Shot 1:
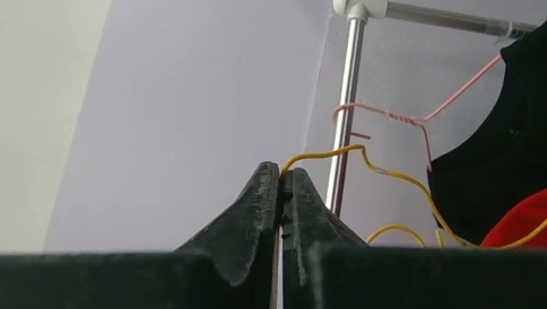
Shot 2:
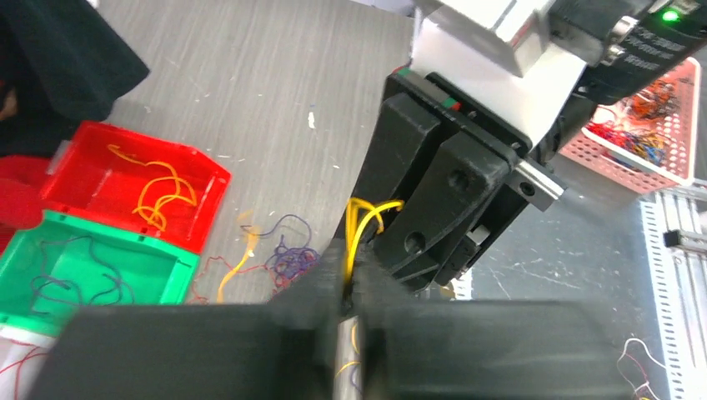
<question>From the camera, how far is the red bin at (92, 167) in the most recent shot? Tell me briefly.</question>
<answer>467mm.</answer>
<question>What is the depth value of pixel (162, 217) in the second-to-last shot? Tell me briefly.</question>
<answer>Around 737mm.</answer>
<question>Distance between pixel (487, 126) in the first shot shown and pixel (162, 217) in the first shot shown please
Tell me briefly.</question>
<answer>approx 466mm</answer>
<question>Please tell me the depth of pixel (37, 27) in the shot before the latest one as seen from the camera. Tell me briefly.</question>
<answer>Depth: 873mm.</answer>
